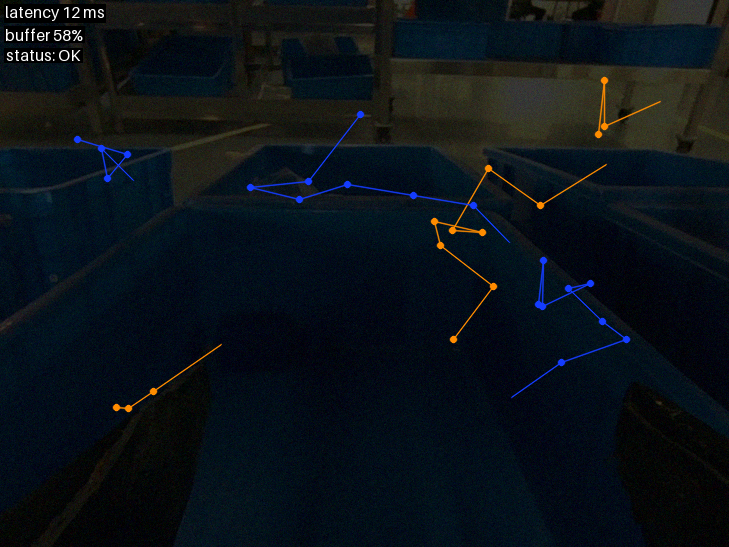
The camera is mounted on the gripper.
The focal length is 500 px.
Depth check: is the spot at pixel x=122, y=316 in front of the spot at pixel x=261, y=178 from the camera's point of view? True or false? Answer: True.
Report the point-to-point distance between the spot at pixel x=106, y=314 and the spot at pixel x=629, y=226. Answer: It comes to 17.6 inches.
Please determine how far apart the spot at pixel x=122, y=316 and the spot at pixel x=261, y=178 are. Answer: ~21.3 inches
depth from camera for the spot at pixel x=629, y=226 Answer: It's 18.3 inches away.
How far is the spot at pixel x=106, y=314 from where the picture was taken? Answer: It's roughly 13.0 inches from the lens.
